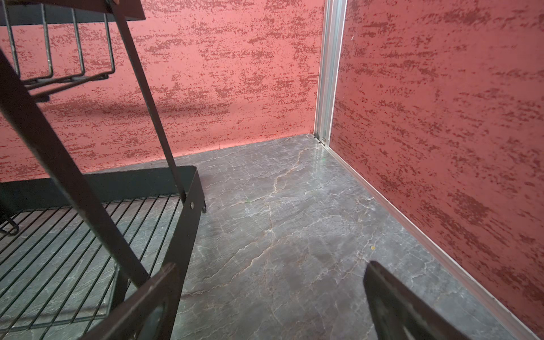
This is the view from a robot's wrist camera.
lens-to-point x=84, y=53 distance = 33.1 cm
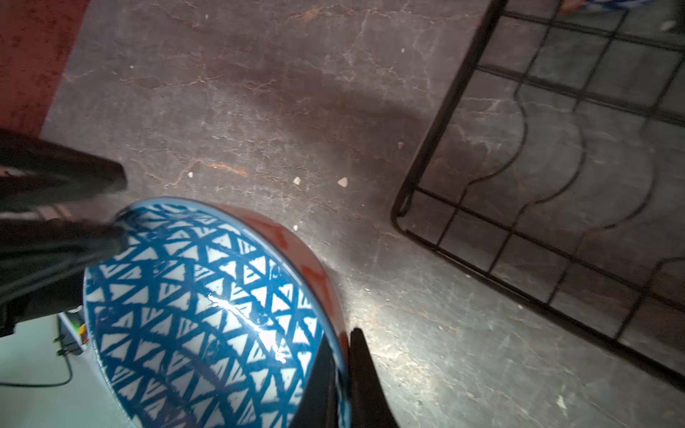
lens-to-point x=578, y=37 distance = 17.2 cm
